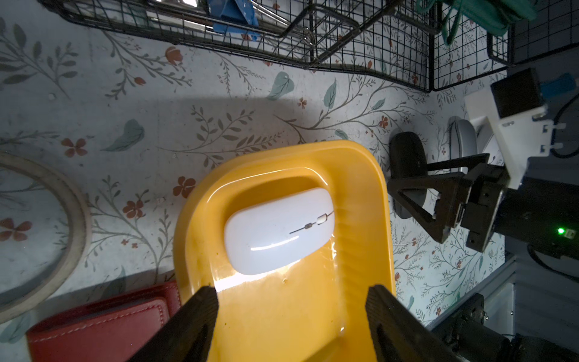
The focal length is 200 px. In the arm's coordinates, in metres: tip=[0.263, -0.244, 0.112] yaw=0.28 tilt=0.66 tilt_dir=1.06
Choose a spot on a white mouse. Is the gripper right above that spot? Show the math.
White mouse: at (276, 231)
Spot straight below the gripper: (243, 247)
Gap right in the image ≈ 0.026 m
Gap up in the image ≈ 0.010 m
Image right, in the arm's axes = (cos(yaw), sin(yaw)) = (cos(0.28), sin(0.28)) = (0.961, 0.276)
Image up, in the arm's axes = (-sin(yaw), cos(yaw)) = (-0.276, 0.961)
Move = gap right * image right + gap up * image up = 0.026 * (0.961, 0.276) + 0.010 * (-0.276, 0.961) = (0.022, 0.017) m
New position = tip + move = (0.263, -0.244) + (0.022, 0.017) = (0.285, -0.227) m
Length of the move = sqrt(0.022^2 + 0.017^2) = 0.028 m
Lined up (within 0.02 m)? 0.028 >= 0.02, so no
